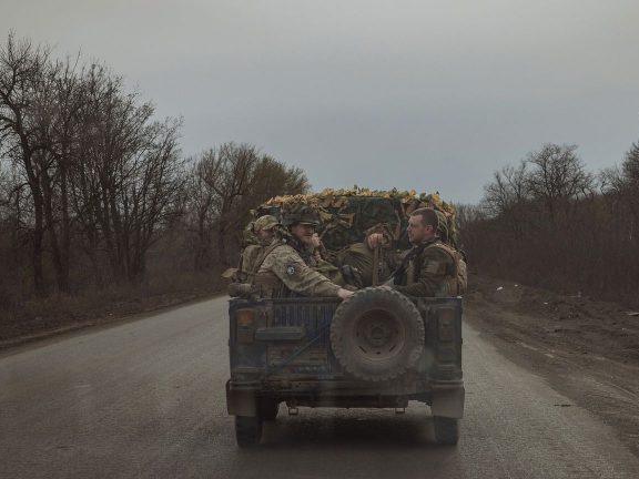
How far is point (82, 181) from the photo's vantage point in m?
36.0

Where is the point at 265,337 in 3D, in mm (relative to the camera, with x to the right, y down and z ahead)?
(-429, 785, 6610)

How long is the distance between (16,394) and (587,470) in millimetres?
6793

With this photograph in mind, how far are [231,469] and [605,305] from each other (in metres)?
19.9

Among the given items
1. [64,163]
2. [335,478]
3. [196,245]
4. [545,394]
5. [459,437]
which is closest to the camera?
[335,478]

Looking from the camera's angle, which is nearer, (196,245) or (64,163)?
(64,163)

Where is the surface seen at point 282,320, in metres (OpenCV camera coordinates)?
(-0.30, 0.66, 6.66)

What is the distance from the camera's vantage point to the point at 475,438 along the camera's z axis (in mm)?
7238

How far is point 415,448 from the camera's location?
689cm

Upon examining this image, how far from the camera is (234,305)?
21.9 feet

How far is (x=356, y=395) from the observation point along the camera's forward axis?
6669mm

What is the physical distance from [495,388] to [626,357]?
205 inches

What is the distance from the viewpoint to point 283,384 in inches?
261

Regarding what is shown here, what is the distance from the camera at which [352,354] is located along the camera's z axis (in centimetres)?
648

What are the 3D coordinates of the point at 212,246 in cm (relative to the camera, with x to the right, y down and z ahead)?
(-815, 55, 6321)

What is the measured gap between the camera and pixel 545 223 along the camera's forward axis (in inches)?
1676

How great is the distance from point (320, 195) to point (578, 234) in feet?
84.4

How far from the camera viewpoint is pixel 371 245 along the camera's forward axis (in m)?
7.53

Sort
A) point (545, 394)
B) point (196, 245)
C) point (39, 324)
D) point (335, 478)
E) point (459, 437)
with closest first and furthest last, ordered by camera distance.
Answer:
point (335, 478) → point (459, 437) → point (545, 394) → point (39, 324) → point (196, 245)

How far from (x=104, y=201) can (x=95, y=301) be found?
36.1 feet

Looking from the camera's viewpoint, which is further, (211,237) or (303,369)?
(211,237)

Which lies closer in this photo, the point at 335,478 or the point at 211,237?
the point at 335,478

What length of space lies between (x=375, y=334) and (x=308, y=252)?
1212 mm
